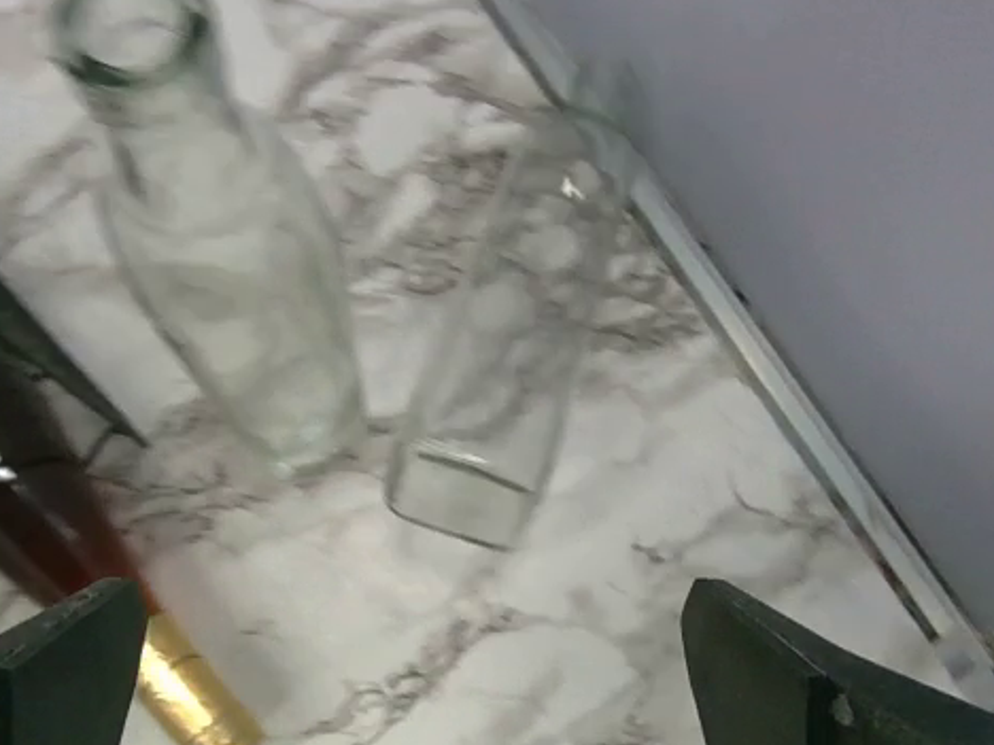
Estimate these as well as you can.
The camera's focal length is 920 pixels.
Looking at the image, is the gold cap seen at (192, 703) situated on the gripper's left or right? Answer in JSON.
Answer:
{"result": "left"}
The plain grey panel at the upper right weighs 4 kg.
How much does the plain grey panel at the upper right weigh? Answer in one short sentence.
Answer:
The grey panel weighs 4 kg.
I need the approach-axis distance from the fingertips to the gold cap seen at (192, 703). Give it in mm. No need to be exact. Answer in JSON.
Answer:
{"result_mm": 75}
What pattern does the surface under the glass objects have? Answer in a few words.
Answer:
Marble-like veins
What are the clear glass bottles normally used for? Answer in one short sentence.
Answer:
They are normally used to hold liquids such as drinks.
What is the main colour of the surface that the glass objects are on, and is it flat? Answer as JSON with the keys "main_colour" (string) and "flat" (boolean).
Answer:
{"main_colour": "white", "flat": true}
